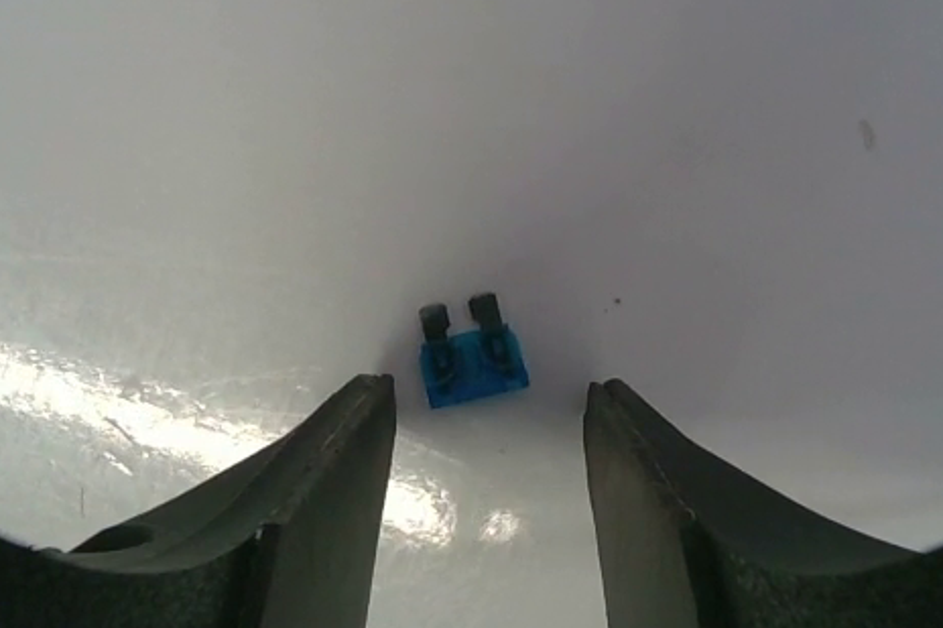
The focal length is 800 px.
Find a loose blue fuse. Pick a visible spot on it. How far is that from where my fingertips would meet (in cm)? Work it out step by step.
Where the fingertips would meet: pixel (473, 395), depth ≈ 14.9 cm
Loose blue fuse: pixel (468, 358), depth ≈ 14.5 cm
Forward = object depth - fingertip depth = 14.5 - 14.9 = -0.4 cm
Right of the fingertips ≈ -0.1 cm
Down from the fingertips ≈ -0.7 cm
Total distance = sqrt(forward^2 + right^2 + down^2) = sqrt((-0.4)^2 + (-0.1)^2 + (-0.7)^2) = 0.8 cm
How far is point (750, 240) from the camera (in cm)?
13.9
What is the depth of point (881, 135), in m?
0.134
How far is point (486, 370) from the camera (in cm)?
14.5
